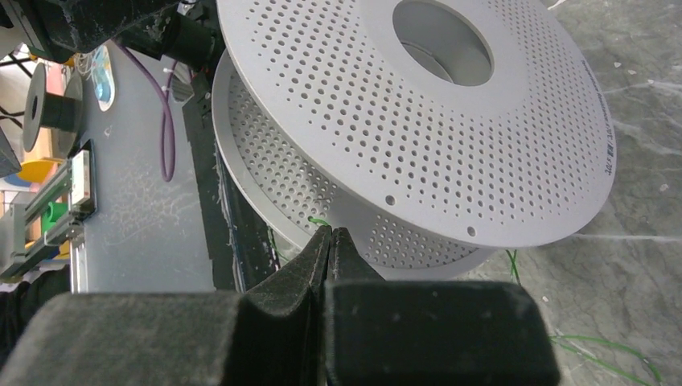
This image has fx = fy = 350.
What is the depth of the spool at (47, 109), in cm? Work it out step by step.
Real size ≈ 11.8 cm
Edge pixels: (26, 106), (81, 115)
Size in pixels = sqrt((81 - 26)^2 + (115 - 106)^2) = 56 px
Distance from the camera = focal length * real size / size in pixels = 350 * 11.8 / 56 = 73.8 cm
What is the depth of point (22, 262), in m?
0.811
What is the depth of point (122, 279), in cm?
60.4
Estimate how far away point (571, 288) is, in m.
0.252
